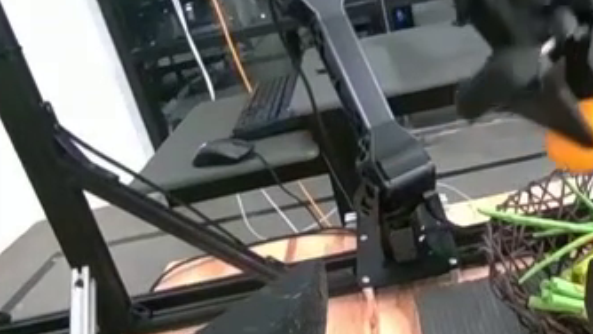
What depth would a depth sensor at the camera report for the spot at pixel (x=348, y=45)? Depth: 660mm.
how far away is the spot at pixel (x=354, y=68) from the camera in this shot 661mm.
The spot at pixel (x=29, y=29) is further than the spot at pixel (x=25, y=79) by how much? Just about 2681mm.
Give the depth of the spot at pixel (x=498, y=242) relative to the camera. 564mm or so.
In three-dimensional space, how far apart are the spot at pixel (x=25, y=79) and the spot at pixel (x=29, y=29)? Somewhere around 2961mm.
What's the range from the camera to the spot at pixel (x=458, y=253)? Its depth is about 685mm.
